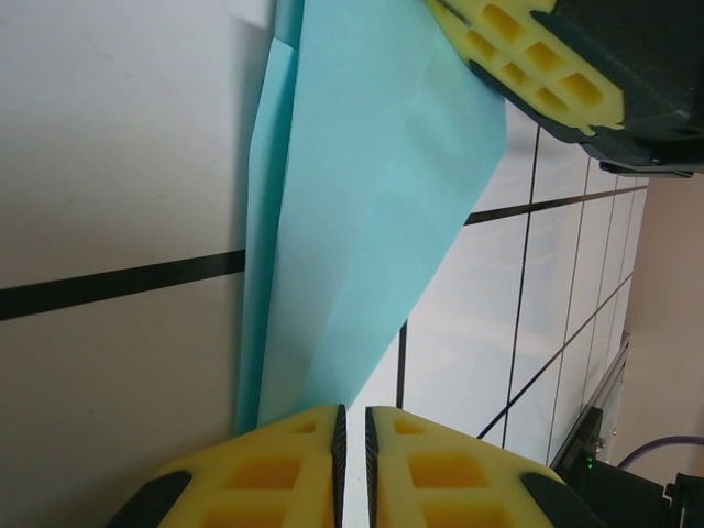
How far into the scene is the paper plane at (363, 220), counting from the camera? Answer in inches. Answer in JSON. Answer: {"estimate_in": 4.0}
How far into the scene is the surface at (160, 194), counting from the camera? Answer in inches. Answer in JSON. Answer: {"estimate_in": 2.6}
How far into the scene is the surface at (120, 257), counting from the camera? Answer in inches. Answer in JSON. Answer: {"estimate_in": 2.5}
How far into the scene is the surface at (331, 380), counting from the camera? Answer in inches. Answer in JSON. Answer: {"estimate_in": 4.1}
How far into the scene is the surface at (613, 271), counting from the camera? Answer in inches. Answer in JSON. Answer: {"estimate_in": 15.9}
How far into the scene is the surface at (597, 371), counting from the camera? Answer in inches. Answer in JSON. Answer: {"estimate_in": 16.8}
